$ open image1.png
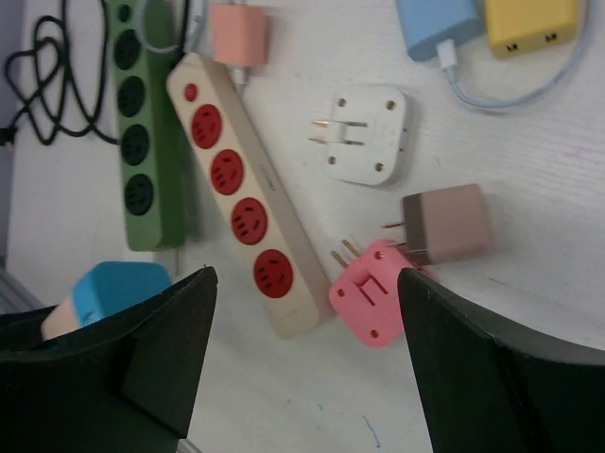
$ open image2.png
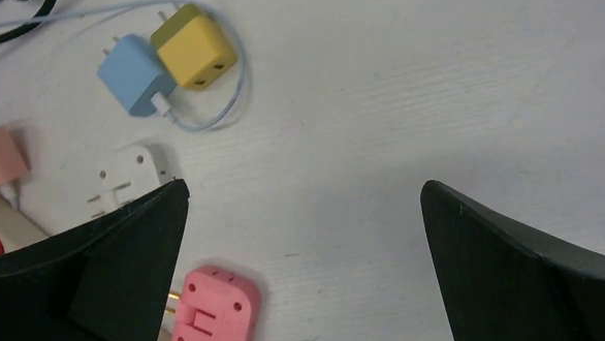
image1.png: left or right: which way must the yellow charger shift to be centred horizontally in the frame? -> Left.
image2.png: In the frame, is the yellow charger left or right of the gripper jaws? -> Left.
